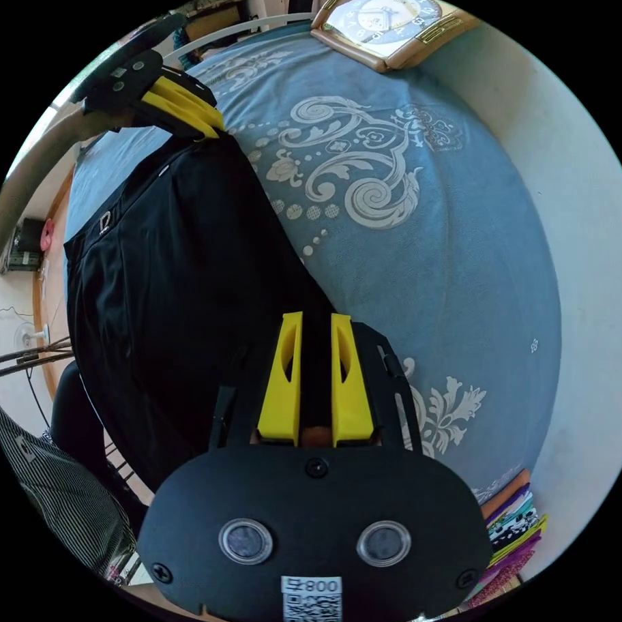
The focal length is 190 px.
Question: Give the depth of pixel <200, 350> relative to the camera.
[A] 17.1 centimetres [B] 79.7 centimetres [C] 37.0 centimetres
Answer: [A] 17.1 centimetres

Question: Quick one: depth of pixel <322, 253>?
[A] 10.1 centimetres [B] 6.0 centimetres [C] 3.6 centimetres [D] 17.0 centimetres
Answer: [D] 17.0 centimetres

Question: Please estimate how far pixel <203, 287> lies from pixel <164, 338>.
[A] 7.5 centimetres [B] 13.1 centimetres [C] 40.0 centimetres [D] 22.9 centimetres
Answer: [A] 7.5 centimetres

